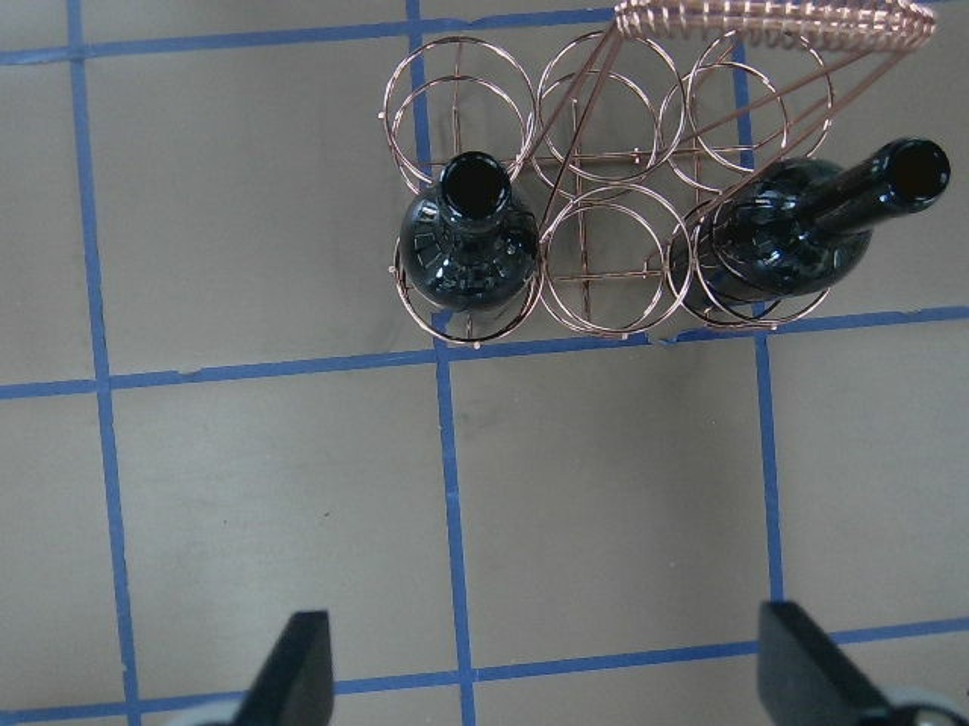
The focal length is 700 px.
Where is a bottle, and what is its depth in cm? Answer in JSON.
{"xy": [470, 230], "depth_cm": 26.3}
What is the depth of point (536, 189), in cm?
51.2
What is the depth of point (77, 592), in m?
0.51
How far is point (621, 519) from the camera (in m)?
0.52
